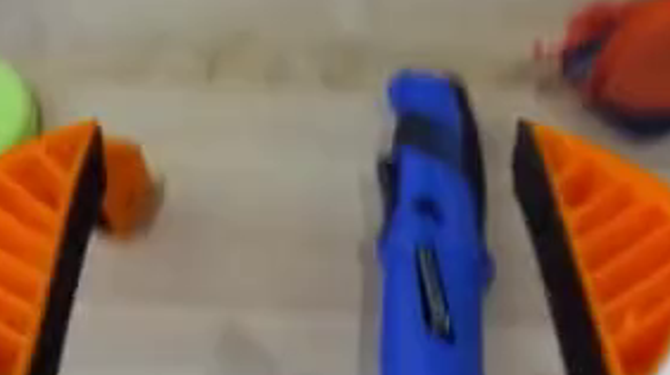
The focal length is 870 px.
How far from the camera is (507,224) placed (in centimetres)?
46.5

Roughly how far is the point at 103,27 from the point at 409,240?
0.796 ft

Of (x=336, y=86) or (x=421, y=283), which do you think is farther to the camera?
(x=336, y=86)

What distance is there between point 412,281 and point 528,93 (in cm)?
15.8

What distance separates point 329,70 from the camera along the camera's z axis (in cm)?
51.2

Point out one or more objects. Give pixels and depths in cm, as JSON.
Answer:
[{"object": "screwdriver", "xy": [433, 271], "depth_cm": 40.6}]

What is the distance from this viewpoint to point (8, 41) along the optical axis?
1.704 ft

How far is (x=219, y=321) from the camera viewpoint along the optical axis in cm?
44.0

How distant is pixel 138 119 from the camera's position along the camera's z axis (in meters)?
0.493

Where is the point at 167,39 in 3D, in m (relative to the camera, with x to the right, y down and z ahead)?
(-0.102, -0.091, 0.522)

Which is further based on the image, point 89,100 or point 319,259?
point 89,100

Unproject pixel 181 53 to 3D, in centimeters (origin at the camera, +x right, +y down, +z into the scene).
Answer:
(-9.3, -8.1, 51.7)

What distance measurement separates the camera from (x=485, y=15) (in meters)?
0.532

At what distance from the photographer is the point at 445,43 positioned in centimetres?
52.1

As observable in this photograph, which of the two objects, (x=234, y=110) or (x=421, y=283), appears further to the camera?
(x=234, y=110)

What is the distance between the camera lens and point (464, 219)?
0.425 metres

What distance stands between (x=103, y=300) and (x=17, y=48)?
0.576ft

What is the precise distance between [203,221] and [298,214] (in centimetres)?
5.1
